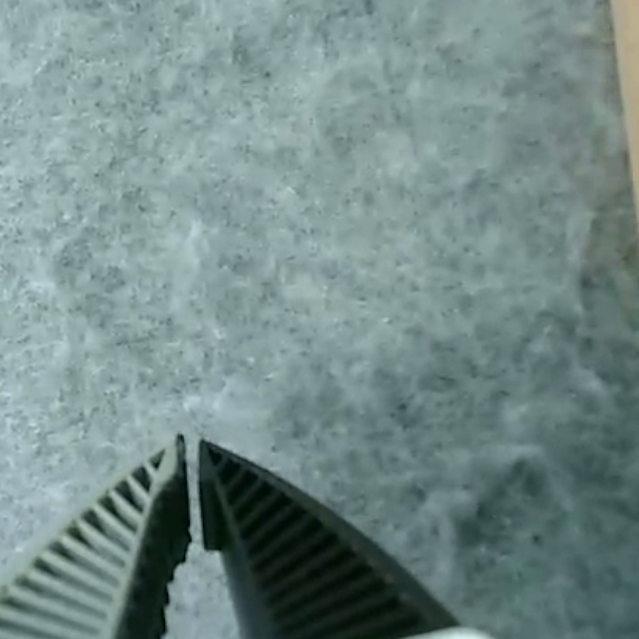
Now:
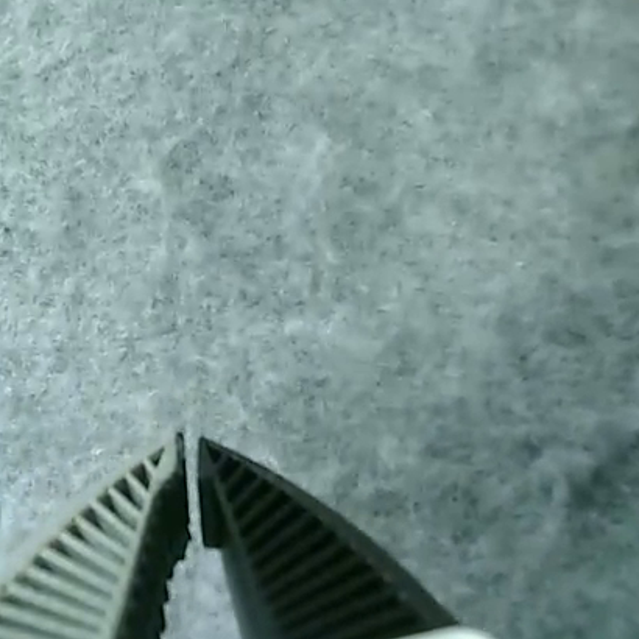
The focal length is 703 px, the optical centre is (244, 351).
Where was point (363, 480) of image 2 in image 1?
hidden
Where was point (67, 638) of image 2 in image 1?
on the gripper
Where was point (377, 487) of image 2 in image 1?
hidden
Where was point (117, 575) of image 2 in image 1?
on the gripper
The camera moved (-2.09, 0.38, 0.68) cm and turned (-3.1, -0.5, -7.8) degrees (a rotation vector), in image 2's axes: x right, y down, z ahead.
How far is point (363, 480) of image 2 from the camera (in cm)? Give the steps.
Match in image 1: hidden, so can't triangulate
Depth ≈ 14.3 cm
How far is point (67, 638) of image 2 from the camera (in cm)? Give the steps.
Match in image 1: it moves with the camera, so can't triangulate
Depth ≈ 8.3 cm
